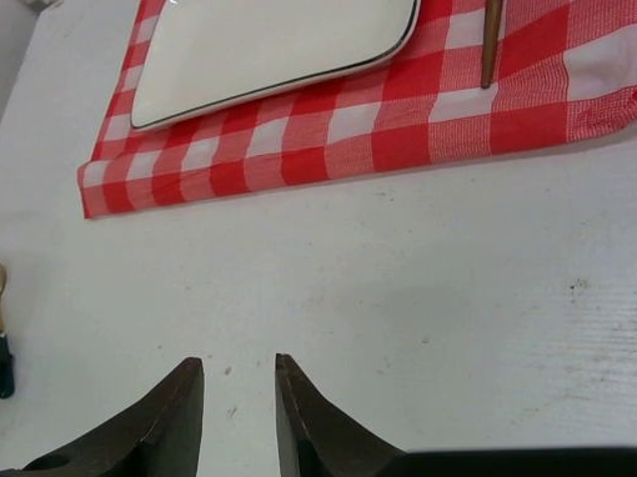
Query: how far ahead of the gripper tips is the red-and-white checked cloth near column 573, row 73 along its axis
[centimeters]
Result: Around 14.3 cm
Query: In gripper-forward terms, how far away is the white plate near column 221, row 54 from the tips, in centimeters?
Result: Around 33.0 cm
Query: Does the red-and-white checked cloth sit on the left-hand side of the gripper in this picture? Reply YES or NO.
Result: NO
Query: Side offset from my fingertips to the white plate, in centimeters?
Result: Left 2.1 cm
